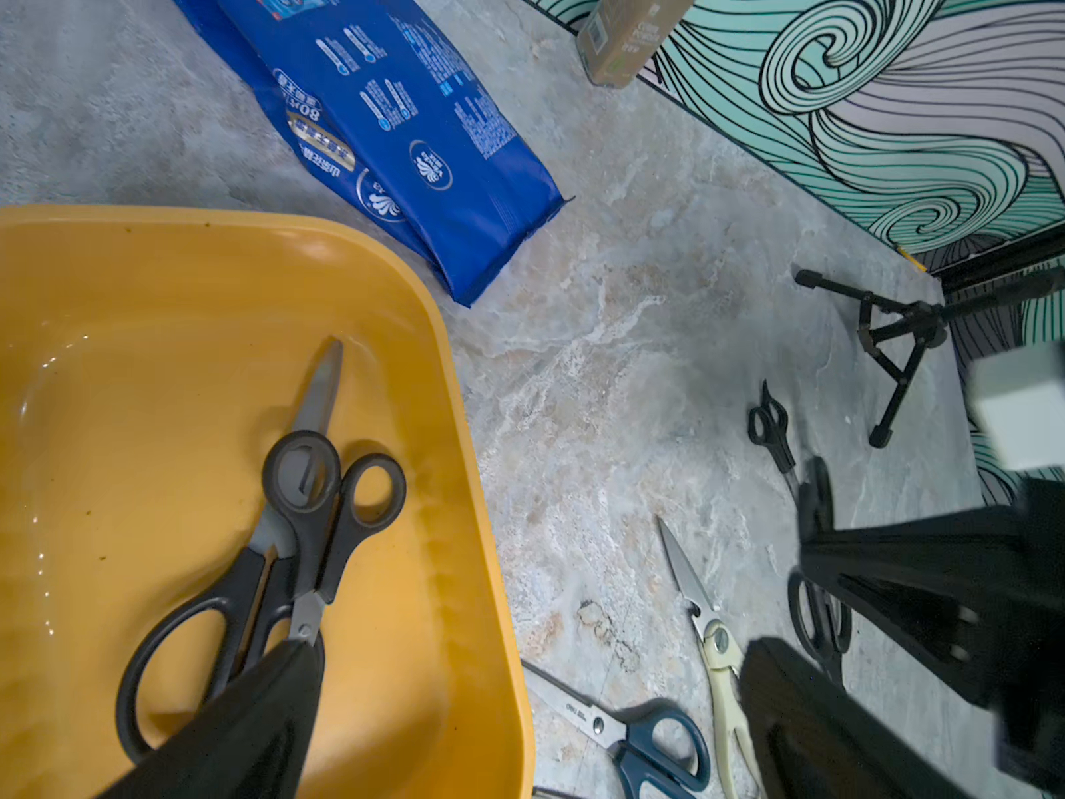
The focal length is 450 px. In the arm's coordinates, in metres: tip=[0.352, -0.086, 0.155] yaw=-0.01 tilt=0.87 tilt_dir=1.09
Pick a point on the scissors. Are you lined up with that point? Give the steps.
Scissors: pixel (642, 761)
Where the gripper would land, going straight down: (389, 598)
Gap right in the image ≈ 0.153 m
Gap up in the image ≈ -0.091 m
Image right, in the arm's axes = (cos(yaw), sin(yaw)) = (cos(-0.01), sin(-0.01)) = (1.000, -0.010)
Image up, in the arm's axes = (-sin(yaw), cos(yaw)) = (0.010, 1.000)
Move = gap right × image right + gap up × image up = 0.153 × (1.000, -0.010) + (-0.091) × (0.010, 1.000) = (0.152, -0.093) m
Goal = tip + move = (0.352, -0.086) + (0.152, -0.093) = (0.504, -0.179) m
Length of the move = √(0.152² + (-0.093)²) = 0.178 m
Lined up (within 0.02 m)? 0.178 ≥ 0.02, so no
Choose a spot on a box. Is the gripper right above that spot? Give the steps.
Box: pixel (625, 31)
Where the gripper would land, going straight down: (389, 598)
Gap right in the image ≈ 0.129 m
Gap up in the image ≈ 0.363 m
Image right, in the arm's axes = (cos(yaw), sin(yaw)) = (cos(-0.01), sin(-0.01)) = (1.000, -0.010)
Image up, in the arm's axes = (-sin(yaw), cos(yaw)) = (0.010, 1.000)
Move = gap right × image right + gap up × image up = 0.129 × (1.000, -0.010) + 0.363 × (0.010, 1.000) = (0.133, 0.362) m
Goal = tip + move = (0.352, -0.086) + (0.133, 0.362) = (0.485, 0.276) m
Length of the move = √(0.133² + 0.362²) = 0.386 m
Lined up (within 0.02 m)? 0.386 ≥ 0.02, so no
